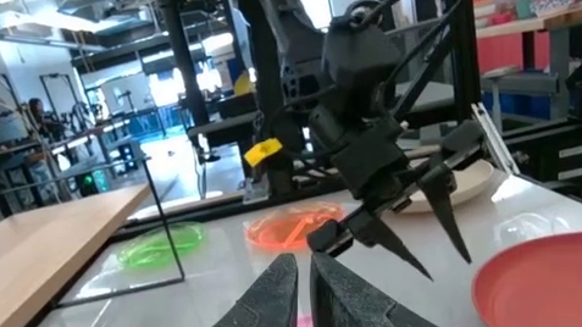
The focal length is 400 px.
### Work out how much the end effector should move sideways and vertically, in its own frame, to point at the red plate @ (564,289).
To center the red plate @ (564,289) on the tool axis, the gripper moves 24.9 centimetres right and 12.9 centimetres down.

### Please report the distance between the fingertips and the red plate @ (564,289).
Right now, the red plate @ (564,289) is 34.6 centimetres from the gripper tips.

